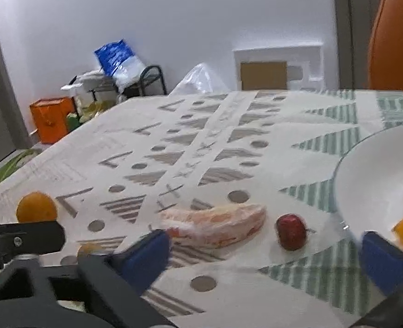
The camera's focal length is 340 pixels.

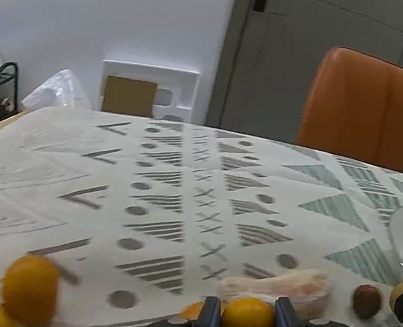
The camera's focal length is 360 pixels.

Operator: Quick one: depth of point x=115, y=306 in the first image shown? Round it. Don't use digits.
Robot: seven centimetres
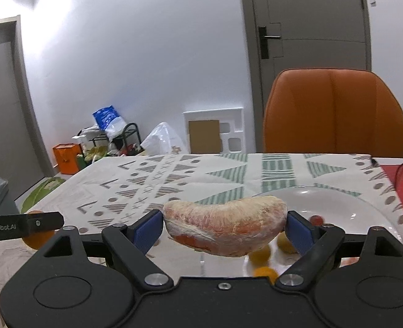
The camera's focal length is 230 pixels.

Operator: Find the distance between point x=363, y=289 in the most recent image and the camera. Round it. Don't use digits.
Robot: four centimetres
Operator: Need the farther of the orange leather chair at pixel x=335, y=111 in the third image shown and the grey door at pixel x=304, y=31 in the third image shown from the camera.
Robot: the grey door
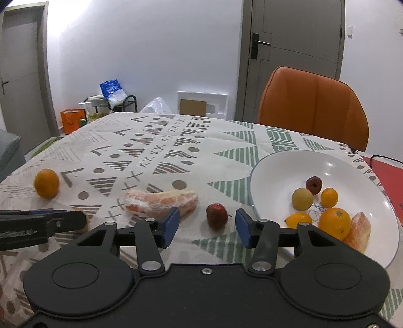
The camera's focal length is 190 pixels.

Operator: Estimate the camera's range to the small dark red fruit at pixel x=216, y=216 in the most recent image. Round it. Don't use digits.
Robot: eighteen centimetres
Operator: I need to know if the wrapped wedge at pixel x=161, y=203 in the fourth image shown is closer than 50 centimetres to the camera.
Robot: yes
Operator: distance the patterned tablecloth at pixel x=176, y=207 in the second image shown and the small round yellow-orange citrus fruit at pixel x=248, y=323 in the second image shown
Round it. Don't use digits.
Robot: twenty-one centimetres
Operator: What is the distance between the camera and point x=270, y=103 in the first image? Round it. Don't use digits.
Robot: forty-seven centimetres
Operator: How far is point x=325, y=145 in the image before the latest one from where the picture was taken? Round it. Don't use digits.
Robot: sixty-three centimetres
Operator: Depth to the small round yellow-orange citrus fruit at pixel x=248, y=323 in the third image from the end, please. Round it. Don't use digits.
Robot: twelve centimetres
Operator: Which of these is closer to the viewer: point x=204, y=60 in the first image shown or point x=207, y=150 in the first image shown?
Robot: point x=207, y=150 in the first image shown
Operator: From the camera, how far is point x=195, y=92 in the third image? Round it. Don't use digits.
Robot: one hundred sixty-nine centimetres
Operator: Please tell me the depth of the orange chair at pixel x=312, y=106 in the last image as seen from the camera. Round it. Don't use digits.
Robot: sixty-one centimetres
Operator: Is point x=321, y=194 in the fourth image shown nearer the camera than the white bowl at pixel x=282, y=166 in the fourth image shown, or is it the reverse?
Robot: point x=321, y=194 in the fourth image shown
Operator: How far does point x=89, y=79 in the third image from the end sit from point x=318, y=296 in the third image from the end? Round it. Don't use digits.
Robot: one hundred sixty-seven centimetres
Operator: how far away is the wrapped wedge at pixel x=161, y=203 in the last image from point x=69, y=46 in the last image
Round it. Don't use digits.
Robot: two hundred sixty-eight centimetres
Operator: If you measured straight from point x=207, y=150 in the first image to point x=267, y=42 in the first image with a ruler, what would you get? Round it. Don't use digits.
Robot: one hundred forty-four centimetres
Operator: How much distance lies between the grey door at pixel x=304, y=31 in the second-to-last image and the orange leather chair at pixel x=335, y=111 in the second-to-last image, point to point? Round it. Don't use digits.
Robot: ninety-nine centimetres
